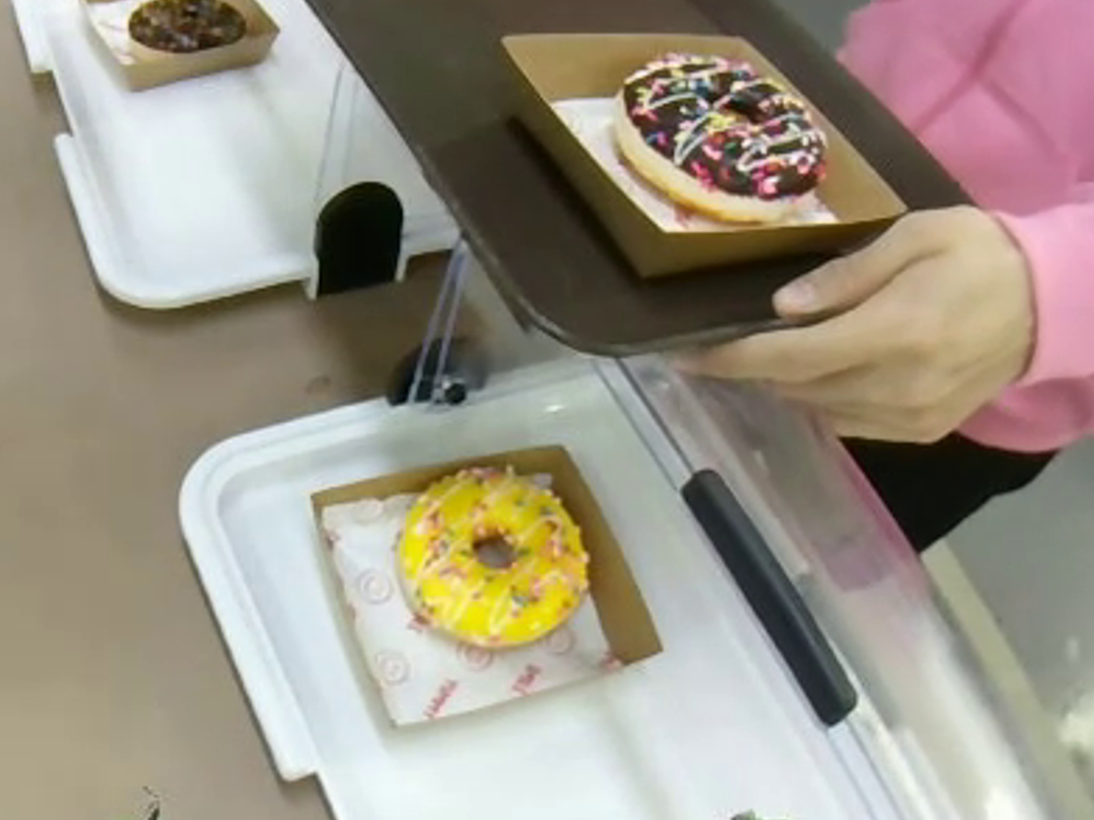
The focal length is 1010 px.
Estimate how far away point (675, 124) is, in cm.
37.7
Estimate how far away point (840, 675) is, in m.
0.294
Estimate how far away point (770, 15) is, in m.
0.477
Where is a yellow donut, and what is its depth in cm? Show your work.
Location: (488, 510)
Edge pixels: (398, 556), (586, 556)
Size in the image = 586 - 398 = 188 px
True size ≈ 9.3 cm
Distance = focal length × true size / size in the image = 1010 × 9.3 / 188 = 50.0 cm
